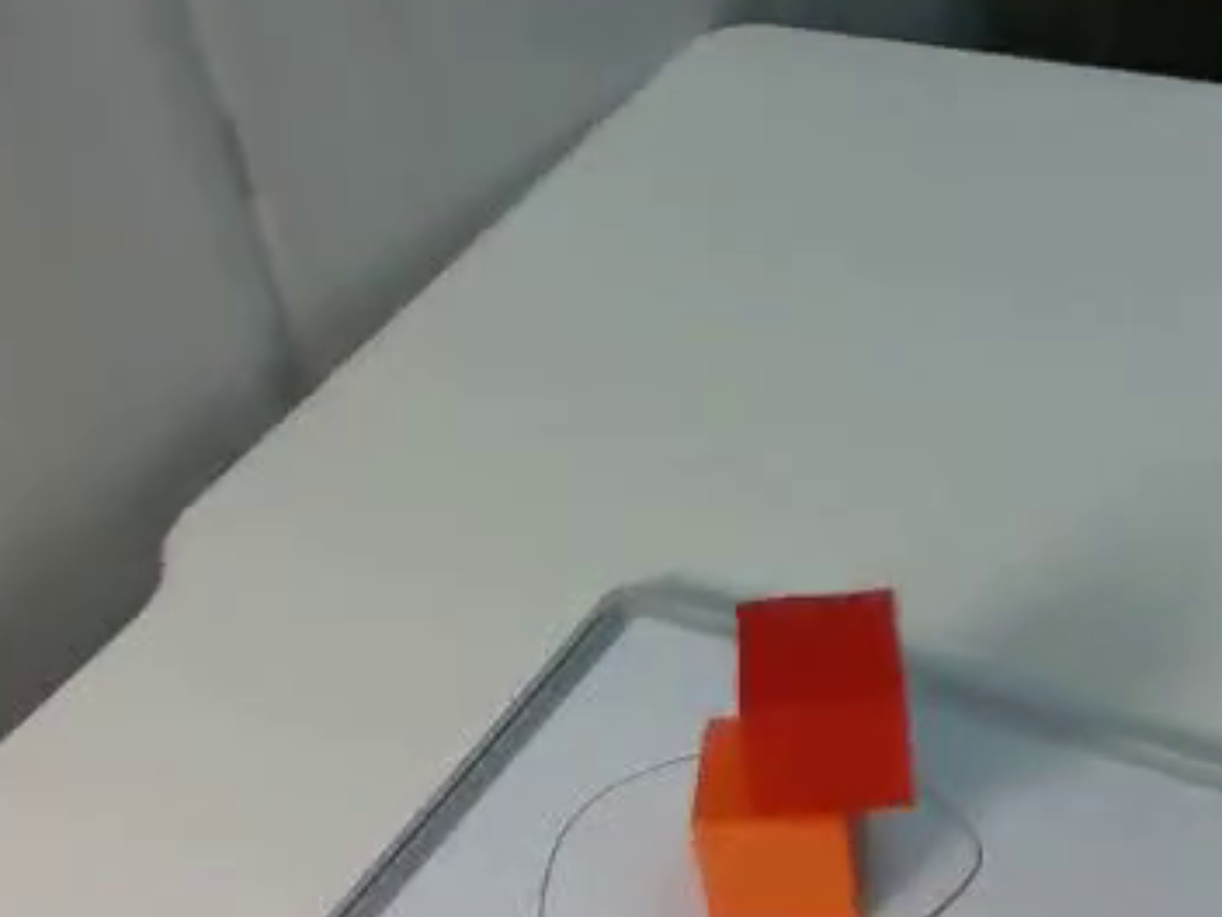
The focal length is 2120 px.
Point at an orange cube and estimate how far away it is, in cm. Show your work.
Location: (779, 863)
Edge pixels: (692, 824), (859, 824)
Span in pixels = 859 - 692 = 167 px
Physical span ≈ 5.1 cm
Distance from the camera = focal length × physical span / span in pixels = 2120 × 5.1 / 167 = 64.7 cm
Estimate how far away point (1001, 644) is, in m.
0.785
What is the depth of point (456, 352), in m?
1.008
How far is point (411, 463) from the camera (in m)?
0.948
